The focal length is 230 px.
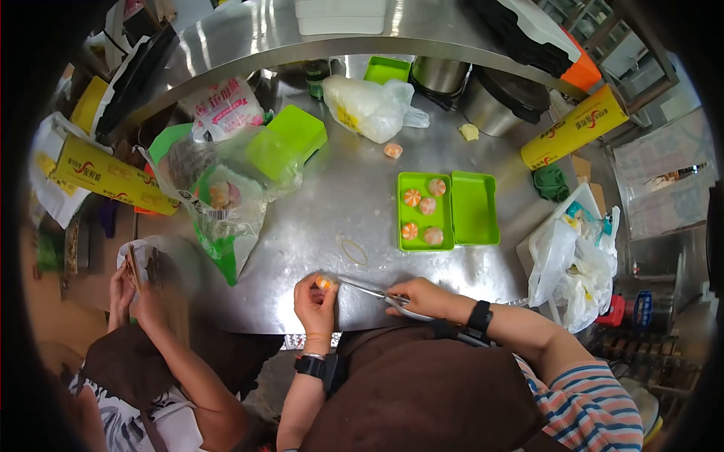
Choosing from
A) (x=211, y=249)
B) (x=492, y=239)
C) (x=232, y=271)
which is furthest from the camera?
(x=492, y=239)

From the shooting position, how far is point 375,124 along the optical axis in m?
0.428

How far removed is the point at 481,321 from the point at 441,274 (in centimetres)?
17.2

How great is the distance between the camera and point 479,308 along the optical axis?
0.338 metres

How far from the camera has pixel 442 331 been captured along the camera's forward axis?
0.317m

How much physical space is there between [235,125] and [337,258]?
40.4 cm

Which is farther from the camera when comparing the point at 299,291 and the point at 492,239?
the point at 492,239

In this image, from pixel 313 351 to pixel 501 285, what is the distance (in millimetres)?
451

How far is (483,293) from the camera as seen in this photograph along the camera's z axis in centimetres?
50.2

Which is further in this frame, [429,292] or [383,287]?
[383,287]

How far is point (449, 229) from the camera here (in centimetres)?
48.5

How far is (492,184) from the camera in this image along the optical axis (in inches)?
19.53

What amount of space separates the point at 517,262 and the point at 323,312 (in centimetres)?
47.9

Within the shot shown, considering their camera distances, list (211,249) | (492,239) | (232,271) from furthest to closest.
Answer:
(492,239)
(232,271)
(211,249)

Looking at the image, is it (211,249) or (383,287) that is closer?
(211,249)

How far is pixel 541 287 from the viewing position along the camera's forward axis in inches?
13.12

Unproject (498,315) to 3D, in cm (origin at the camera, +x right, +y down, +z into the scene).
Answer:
(20.4, 12.4, 32.2)

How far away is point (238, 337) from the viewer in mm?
476

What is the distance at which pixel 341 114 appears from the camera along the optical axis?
0.463 m

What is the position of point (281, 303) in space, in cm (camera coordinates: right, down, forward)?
(-19.8, 14.0, 46.4)

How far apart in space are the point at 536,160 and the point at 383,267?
514 mm

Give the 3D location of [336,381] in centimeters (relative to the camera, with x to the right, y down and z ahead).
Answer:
(-6.1, 23.8, 33.2)

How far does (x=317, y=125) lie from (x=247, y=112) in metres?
0.193
